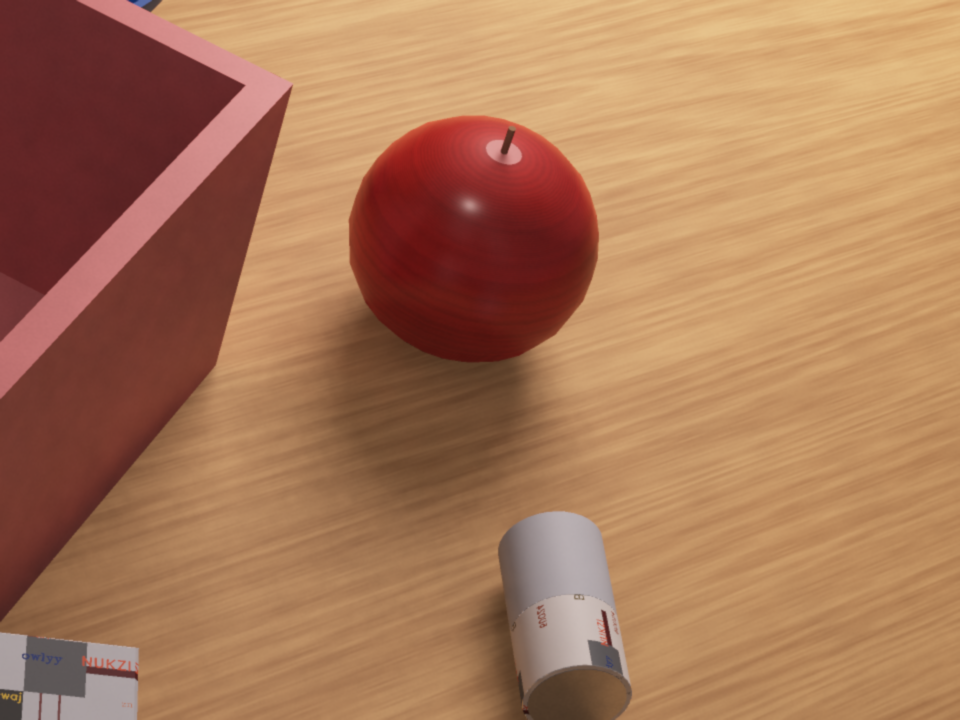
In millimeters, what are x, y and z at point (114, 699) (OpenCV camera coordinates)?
(-78, 72, 571)

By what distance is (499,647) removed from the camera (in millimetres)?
825

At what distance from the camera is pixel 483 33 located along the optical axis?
41.43 inches

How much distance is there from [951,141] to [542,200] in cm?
27.7

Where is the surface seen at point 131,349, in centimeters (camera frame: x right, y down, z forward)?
(-10.0, -0.3, 77.3)

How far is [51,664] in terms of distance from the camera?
1.880 feet

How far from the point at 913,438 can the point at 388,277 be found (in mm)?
205

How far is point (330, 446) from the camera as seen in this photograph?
86.8cm

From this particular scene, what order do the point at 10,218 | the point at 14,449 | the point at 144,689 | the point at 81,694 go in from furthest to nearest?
1. the point at 10,218
2. the point at 144,689
3. the point at 14,449
4. the point at 81,694

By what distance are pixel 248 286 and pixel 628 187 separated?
169mm

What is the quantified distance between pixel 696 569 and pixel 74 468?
214 mm

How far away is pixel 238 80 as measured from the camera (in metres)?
0.80

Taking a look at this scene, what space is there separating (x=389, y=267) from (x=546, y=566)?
0.12m

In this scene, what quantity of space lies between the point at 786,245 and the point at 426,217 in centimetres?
19.6

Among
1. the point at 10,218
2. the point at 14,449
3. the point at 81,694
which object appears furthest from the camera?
the point at 10,218

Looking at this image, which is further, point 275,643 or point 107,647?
point 275,643

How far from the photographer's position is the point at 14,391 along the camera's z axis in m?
0.69

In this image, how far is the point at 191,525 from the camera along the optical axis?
0.83 meters

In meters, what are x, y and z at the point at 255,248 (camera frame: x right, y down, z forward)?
(-0.078, -0.039, 0.927)

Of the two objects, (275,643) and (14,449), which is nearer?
(14,449)

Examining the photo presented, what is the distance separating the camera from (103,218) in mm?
849

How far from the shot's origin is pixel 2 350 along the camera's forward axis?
0.69 metres
